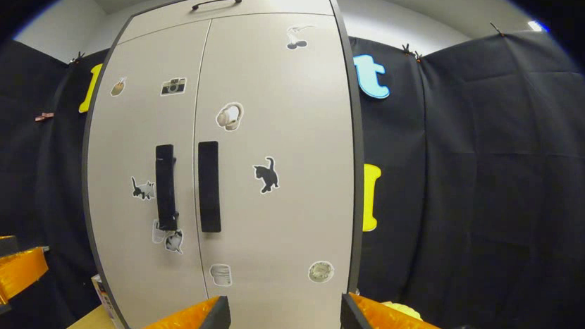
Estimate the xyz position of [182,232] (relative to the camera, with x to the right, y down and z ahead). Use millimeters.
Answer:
(-181, 121, 322)

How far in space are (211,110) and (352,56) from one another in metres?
0.265

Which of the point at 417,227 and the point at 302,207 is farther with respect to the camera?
the point at 417,227

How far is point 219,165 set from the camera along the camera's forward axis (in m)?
0.334

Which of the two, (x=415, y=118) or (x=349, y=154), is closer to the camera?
(x=349, y=154)

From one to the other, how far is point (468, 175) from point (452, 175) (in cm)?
7.9

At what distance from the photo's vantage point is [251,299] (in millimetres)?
319

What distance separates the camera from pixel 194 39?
13.84 inches

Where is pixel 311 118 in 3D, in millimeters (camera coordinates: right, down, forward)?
(29, -82, 346)

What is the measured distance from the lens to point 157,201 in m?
0.291

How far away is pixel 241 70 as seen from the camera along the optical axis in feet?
1.147

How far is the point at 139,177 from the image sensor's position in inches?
12.76

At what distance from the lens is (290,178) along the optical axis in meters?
0.338

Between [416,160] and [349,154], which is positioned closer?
[349,154]

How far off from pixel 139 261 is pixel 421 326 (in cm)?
43.8

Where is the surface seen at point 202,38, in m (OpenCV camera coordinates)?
(-0.166, -0.288, 0.352)

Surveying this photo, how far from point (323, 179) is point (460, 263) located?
32.73 inches

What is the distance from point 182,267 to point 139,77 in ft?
1.371

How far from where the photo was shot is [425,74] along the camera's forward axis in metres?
0.941

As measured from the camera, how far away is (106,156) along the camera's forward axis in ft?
1.065

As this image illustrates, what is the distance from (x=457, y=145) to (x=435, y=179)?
7.85 inches
